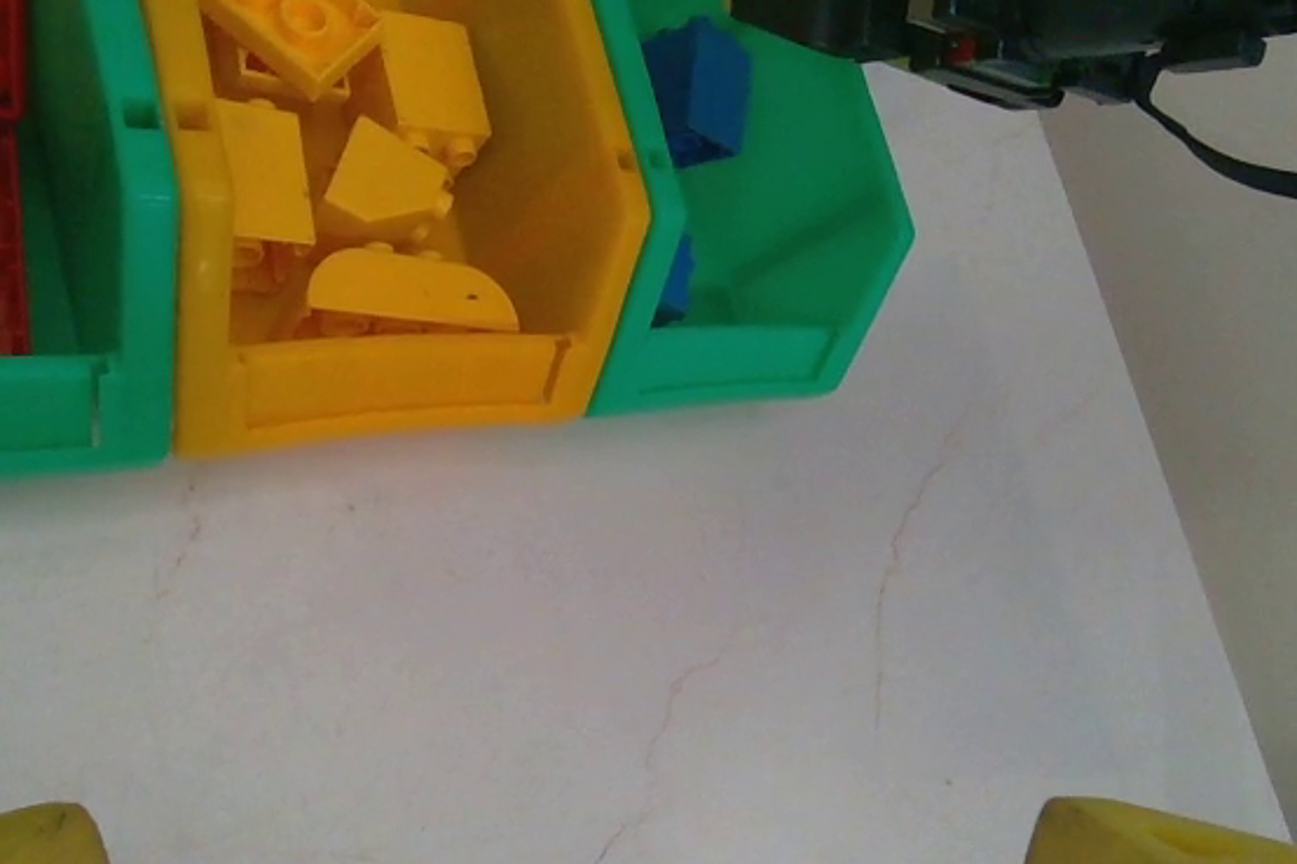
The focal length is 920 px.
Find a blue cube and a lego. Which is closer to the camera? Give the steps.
Blue cube: at (696, 62), depth ≈ 32.8 cm
Lego: at (420, 80), depth ≈ 26.9 cm
Comparison: 26.9 < 32.8
Answer: lego
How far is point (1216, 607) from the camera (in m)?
0.594
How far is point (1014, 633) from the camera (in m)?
0.429
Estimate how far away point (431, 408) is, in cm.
24.6
